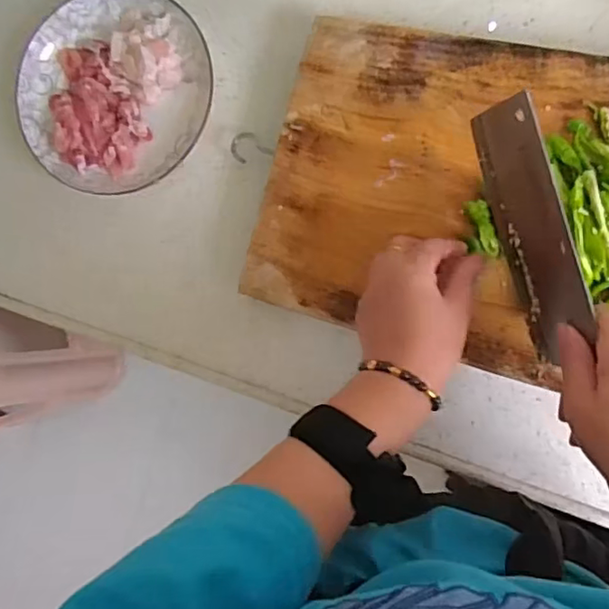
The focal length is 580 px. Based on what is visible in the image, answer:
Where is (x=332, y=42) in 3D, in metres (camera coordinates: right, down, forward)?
(0.023, -0.207, 0.453)

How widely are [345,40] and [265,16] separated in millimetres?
101

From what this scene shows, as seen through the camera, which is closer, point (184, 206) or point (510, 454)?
point (510, 454)

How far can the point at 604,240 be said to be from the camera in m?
0.394

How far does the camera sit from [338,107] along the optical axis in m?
0.453

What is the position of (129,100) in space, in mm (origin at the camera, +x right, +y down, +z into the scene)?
(-153, -179, 510)

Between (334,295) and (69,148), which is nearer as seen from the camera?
(334,295)

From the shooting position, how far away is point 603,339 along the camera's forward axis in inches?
12.93

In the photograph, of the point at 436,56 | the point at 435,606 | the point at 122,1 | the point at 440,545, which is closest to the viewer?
the point at 435,606

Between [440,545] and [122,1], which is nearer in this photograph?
[440,545]

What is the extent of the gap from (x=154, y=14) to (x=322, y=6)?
14.6cm

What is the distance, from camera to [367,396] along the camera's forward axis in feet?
1.148

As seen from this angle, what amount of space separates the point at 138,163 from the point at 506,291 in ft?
1.089

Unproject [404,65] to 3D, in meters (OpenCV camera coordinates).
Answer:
(0.078, -0.187, 0.445)

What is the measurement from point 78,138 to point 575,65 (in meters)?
0.409

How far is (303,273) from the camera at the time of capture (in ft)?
1.515

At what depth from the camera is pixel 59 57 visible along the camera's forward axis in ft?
1.698

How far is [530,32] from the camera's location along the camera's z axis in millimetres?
464

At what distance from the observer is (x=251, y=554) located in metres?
0.278

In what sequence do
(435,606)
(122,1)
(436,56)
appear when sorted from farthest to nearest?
(122,1) → (436,56) → (435,606)

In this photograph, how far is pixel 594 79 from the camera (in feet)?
1.379

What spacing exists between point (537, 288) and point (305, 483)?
200 mm

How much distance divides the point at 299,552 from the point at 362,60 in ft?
1.168
